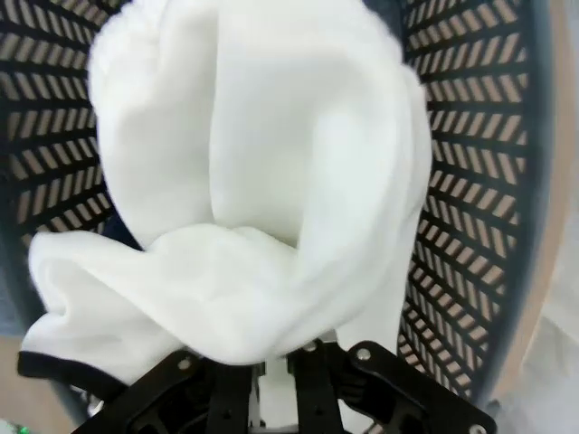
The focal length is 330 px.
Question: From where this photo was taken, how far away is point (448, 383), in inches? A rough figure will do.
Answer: The depth is 7in.

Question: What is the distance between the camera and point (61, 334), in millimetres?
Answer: About 95mm from the camera.

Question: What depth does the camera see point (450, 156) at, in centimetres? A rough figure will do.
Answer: 17cm or so.

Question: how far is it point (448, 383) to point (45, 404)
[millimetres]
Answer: About 432mm, straight-line.

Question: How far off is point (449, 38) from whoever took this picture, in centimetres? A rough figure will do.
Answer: I'd say 14cm.

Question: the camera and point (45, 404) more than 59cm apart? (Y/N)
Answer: N

